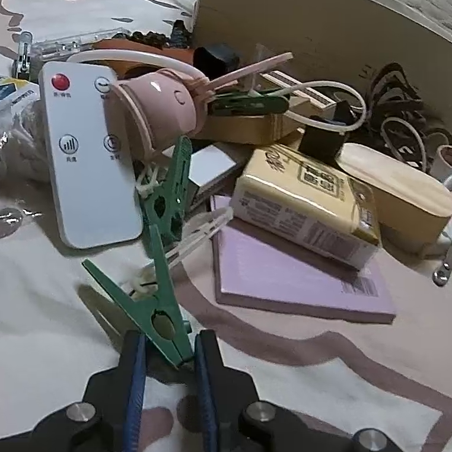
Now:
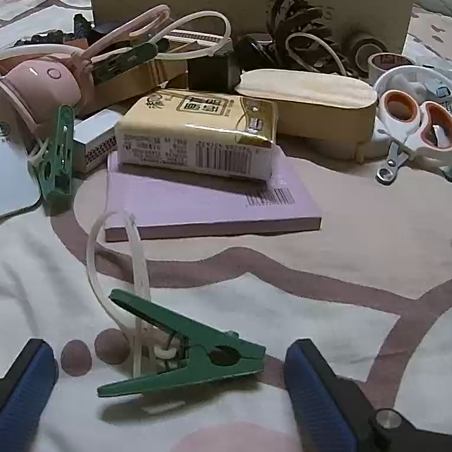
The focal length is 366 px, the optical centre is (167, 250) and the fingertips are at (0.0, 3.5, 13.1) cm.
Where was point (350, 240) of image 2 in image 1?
[415, 340]
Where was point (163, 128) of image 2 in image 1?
[289, 199]
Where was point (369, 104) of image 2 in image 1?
[450, 214]
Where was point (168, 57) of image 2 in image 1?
[292, 116]
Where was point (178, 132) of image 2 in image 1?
[302, 207]
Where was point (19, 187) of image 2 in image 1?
[123, 216]
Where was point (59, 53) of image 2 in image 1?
[179, 71]
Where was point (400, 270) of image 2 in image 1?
[448, 373]
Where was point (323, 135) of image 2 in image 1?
[402, 229]
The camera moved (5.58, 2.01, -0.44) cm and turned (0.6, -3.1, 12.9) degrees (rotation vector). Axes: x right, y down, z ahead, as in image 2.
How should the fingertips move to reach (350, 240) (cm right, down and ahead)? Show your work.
Match in image 1: (415, 340)
Lens distortion: too large to triangulate
Estimated depth ≈ 14.1 cm
Right of the camera ≈ 7.8 cm
Down from the camera ≈ -0.4 cm
Offset = (right, down, depth) − fingertips = (7.8, -0.4, 14.1) − (0.0, 3.5, 13.1) = (7.8, -3.9, 1.0) cm
Would closing now pinch that exact spot? no
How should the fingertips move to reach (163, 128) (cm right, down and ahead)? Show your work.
Match in image 1: (289, 199)
Lens distortion: small
Without the rotation = (289, 199) rotated by (-0.6, 3.1, -12.9) degrees = (297, 173)
Parallax in x = 297 − 163 = 134 px
Pixels from centre = 297 − 167 = 130 px
Depth = (focal length × move right − pixels from centre × move ahead) / parallax = (366 × 5.58 − 130 × (-0.44)) / 134 = (2042.28 − (-57.2)) / 134 = 2099.48 / 134 = 15.7 cm
Right of the camera ≈ -0.2 cm
Down from the camera ≈ -5.5 cm
Offset = (right, down, depth) − fingertips = (-0.2, -5.5, 15.7) − (0.0, 3.5, 13.1) = (-0.2, -9.0, 2.6) cm
Would closing now pinch that exact spot? no
